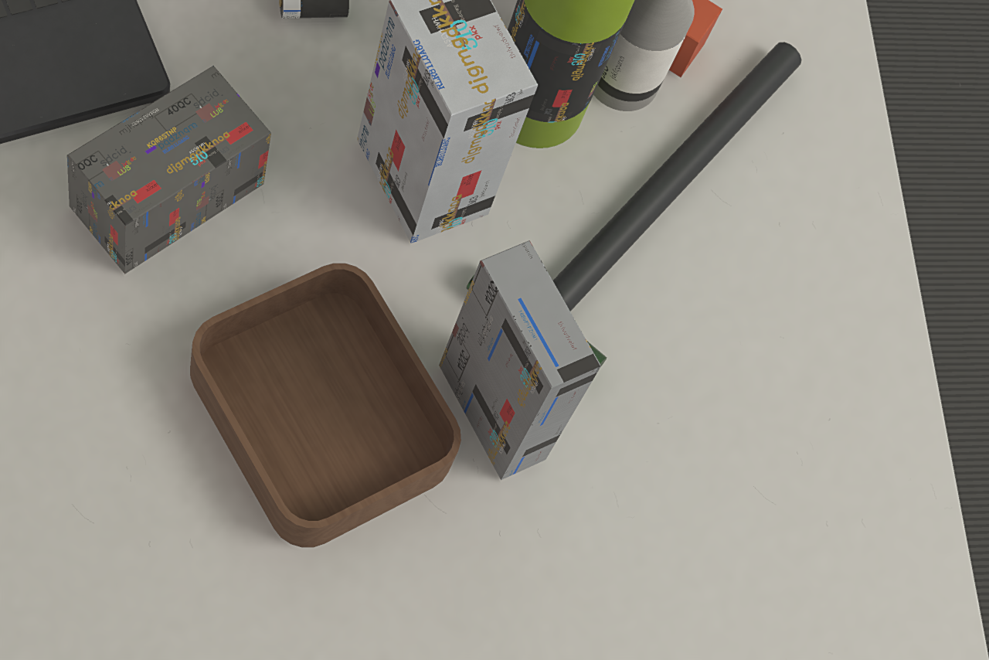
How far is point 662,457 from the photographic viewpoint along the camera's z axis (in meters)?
1.388

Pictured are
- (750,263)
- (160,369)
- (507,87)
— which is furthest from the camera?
(750,263)

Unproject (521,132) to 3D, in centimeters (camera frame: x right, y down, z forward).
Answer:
(2.0, -14.8, 145.4)

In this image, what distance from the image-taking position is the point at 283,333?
4.497 ft

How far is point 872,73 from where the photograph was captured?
1.553 m

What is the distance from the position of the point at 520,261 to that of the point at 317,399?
0.208 m

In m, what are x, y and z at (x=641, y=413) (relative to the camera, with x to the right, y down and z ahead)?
(0.106, 0.060, 1.398)

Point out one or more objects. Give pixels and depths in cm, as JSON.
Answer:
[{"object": "tray", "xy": [323, 403], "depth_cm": 135.5}]

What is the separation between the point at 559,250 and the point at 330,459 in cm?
24.0

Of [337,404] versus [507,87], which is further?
[337,404]

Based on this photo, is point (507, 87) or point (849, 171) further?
point (849, 171)

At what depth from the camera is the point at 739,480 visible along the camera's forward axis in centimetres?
139.1

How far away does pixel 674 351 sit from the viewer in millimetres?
1423

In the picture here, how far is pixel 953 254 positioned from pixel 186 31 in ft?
4.416

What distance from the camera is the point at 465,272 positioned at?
141.8 cm

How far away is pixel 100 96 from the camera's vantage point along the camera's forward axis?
141.0 centimetres

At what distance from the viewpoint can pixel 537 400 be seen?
4.041 ft

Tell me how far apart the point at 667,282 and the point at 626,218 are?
0.191ft
